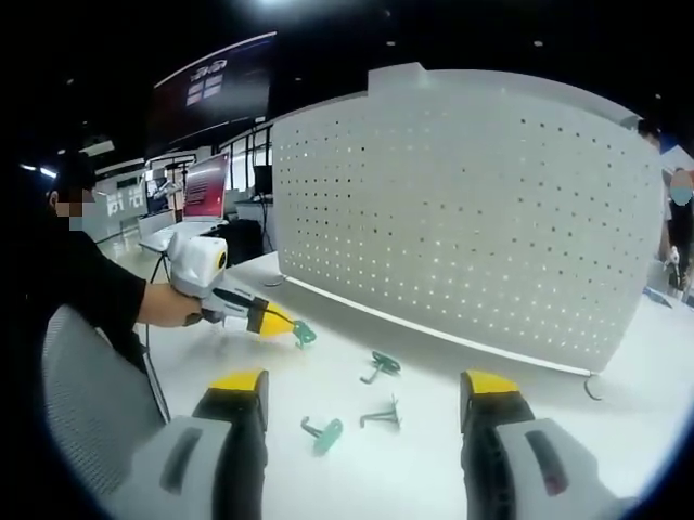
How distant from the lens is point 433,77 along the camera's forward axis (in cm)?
201.7

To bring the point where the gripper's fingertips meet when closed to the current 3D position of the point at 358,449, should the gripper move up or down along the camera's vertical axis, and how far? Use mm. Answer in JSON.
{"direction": "down", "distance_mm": 128}

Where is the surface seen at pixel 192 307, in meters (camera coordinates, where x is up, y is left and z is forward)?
(-0.054, 0.215, 0.234)

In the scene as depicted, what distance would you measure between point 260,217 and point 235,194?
4.864 ft

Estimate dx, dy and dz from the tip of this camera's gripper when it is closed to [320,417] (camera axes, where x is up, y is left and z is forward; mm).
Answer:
(-113, 55, 83)

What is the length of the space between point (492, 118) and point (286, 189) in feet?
1.31

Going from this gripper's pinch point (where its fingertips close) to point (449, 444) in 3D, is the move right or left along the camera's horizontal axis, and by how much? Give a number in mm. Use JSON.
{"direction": "right", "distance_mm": 81}

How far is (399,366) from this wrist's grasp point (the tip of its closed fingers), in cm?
17.3

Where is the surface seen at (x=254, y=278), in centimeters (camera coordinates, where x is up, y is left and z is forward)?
(-3.4, 26.7, 53.6)

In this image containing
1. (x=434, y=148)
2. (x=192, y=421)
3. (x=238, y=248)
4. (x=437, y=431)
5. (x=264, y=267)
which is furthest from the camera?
(x=238, y=248)

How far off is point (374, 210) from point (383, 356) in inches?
8.45

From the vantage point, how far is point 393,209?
1.081 ft

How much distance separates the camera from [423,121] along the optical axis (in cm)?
25.9

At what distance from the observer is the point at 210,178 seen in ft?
2.14

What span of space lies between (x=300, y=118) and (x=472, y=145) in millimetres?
319

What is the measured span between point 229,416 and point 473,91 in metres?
0.37

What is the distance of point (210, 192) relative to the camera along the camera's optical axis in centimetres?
65.7

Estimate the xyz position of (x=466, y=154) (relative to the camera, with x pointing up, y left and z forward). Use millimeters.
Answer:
(141, -135, 244)

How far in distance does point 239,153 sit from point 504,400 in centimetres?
639.0

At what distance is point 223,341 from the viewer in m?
0.31

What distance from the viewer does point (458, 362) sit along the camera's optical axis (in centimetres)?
28.8

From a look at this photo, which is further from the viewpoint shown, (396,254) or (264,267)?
(264,267)

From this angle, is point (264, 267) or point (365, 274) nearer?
point (365, 274)

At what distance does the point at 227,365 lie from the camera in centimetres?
26.7

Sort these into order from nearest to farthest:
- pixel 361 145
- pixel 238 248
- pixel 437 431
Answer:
pixel 437 431, pixel 361 145, pixel 238 248

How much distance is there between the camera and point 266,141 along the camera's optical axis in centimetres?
438.3

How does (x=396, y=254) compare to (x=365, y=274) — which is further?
(x=365, y=274)
